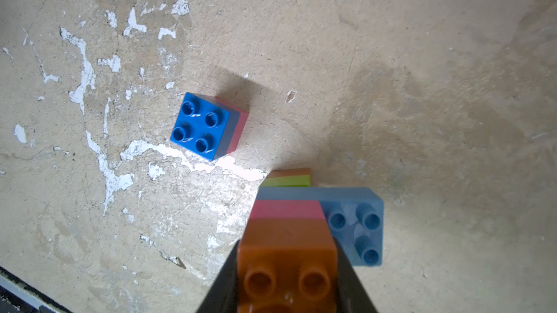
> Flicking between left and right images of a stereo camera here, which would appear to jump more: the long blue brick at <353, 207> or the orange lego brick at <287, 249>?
the orange lego brick
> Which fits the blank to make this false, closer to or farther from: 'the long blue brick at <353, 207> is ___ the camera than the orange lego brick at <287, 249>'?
closer to
